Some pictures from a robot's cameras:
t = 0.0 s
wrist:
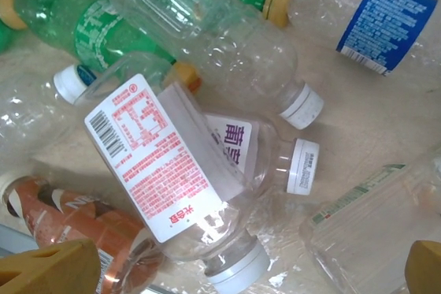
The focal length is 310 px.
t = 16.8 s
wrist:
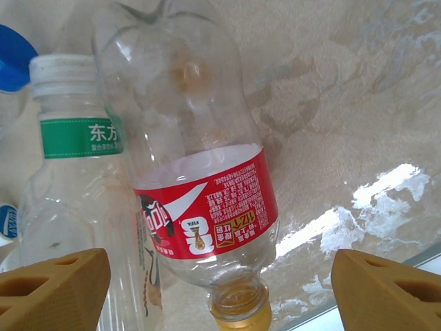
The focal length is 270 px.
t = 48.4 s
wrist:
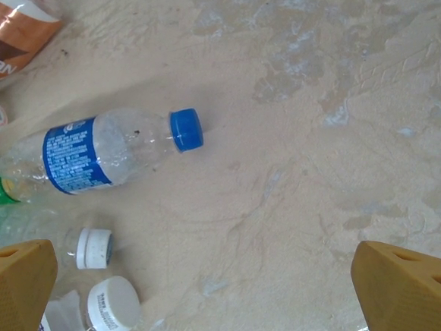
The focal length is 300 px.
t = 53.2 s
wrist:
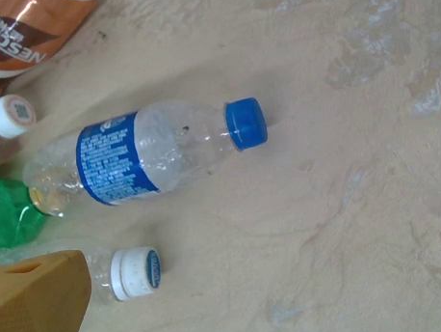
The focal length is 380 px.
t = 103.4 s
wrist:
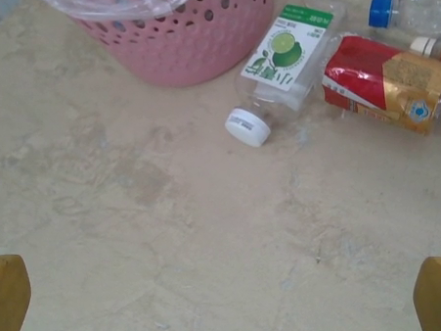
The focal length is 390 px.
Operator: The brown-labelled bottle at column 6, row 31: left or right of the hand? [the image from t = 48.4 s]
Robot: left
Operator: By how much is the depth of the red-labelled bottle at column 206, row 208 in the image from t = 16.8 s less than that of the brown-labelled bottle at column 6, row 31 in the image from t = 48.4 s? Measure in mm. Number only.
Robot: 153
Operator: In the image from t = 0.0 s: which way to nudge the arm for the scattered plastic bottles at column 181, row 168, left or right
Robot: left
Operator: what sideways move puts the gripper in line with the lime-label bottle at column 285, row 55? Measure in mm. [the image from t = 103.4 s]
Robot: right 58
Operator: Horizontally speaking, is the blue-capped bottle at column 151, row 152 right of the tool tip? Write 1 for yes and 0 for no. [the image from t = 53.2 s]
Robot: 0
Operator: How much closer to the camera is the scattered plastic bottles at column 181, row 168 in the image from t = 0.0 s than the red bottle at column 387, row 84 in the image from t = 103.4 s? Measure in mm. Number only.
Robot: 117
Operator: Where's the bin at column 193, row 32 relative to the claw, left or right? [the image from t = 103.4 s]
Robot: left
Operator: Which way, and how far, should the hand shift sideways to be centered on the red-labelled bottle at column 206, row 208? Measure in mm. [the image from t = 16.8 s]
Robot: left 5
